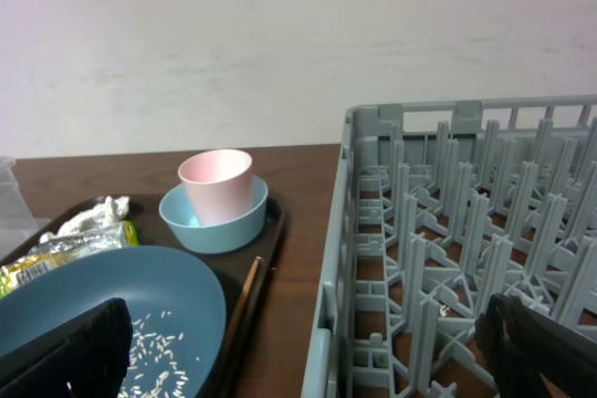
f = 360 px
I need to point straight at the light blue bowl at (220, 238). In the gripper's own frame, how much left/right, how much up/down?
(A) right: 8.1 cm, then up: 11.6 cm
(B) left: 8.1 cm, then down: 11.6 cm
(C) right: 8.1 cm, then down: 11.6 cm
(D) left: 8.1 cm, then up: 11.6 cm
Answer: B
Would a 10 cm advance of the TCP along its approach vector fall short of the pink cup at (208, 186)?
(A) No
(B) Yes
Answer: B
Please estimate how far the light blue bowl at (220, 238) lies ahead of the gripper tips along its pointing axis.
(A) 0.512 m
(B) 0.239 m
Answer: B
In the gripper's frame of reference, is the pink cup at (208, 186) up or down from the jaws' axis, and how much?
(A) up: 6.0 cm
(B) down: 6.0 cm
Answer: B
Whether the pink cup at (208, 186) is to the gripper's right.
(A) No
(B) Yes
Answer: A
